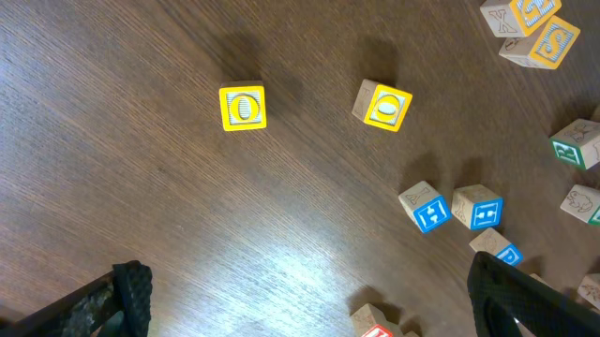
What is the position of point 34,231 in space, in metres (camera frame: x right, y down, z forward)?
(-0.226, 0.053, 0.256)

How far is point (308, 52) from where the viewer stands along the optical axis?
23.1 centimetres

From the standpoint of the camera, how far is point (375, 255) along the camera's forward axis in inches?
12.71

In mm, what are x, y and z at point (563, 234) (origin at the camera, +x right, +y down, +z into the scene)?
(309, 77, 354)

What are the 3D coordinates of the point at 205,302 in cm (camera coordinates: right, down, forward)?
(-9.8, 13.9, 31.4)

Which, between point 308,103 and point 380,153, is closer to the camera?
point 308,103

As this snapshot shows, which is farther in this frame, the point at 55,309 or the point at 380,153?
the point at 380,153

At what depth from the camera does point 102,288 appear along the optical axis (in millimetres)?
74

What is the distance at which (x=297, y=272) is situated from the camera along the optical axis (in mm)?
316

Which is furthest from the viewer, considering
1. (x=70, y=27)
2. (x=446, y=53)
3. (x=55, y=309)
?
(x=446, y=53)

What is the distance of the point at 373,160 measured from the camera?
0.277 metres

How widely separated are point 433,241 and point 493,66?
0.592 ft

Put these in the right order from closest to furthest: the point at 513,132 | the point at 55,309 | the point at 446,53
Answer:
the point at 55,309
the point at 446,53
the point at 513,132

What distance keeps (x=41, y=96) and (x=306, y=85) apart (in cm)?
19.2

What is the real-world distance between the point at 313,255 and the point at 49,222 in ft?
0.775

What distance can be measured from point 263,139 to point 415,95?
0.134 meters

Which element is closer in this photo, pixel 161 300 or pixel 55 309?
pixel 55 309

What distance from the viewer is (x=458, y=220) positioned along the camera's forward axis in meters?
0.322

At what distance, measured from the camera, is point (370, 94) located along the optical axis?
22.7 cm

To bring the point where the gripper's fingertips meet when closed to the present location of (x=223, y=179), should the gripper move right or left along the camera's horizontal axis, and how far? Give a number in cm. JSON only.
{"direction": "left", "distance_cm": 6.5}

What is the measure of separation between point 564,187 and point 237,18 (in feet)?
1.216

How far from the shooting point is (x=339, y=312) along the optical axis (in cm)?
34.9

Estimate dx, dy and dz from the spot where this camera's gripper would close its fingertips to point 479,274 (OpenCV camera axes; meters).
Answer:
(0.050, -0.005, -0.012)

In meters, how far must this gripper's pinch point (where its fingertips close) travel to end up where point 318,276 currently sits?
0.242

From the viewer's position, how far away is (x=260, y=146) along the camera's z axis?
0.256m

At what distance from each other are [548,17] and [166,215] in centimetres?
33.6

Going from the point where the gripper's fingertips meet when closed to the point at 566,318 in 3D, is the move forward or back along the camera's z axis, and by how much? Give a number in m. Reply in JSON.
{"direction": "back", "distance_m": 0.036}
